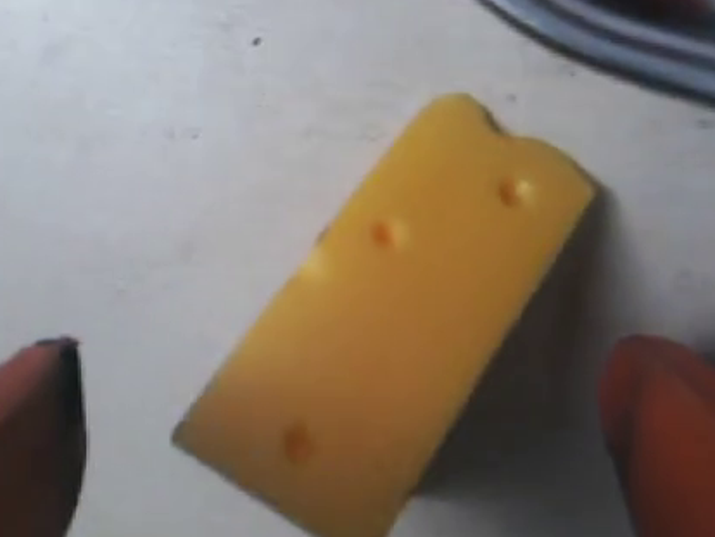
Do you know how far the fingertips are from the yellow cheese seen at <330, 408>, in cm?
0.4 cm

